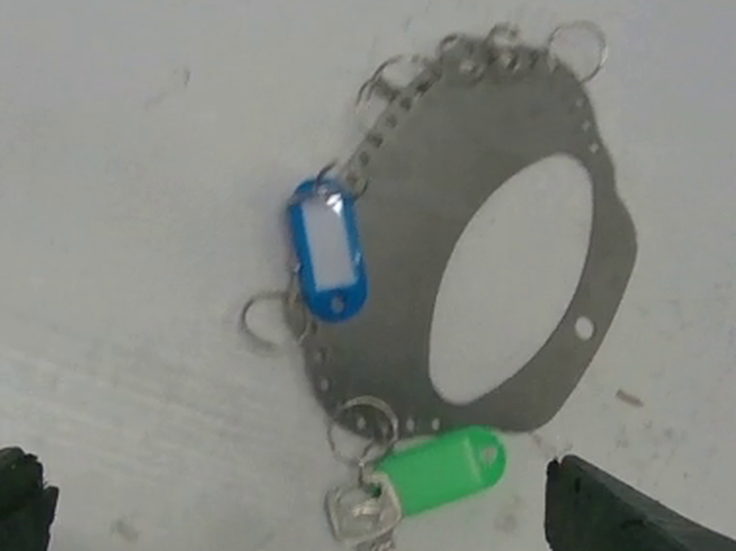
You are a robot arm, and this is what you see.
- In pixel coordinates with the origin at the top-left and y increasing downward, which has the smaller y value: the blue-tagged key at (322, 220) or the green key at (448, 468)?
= the blue-tagged key
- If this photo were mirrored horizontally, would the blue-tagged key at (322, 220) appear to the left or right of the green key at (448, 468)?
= right
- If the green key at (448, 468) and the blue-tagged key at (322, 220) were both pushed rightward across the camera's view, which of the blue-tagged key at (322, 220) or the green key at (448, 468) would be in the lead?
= the green key
